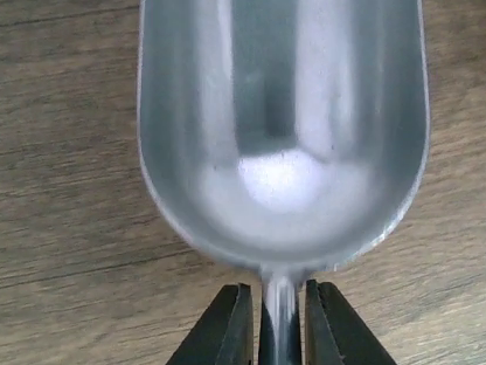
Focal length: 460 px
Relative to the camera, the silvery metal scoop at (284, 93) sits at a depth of 12.1 cm.
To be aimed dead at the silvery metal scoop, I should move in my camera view up.
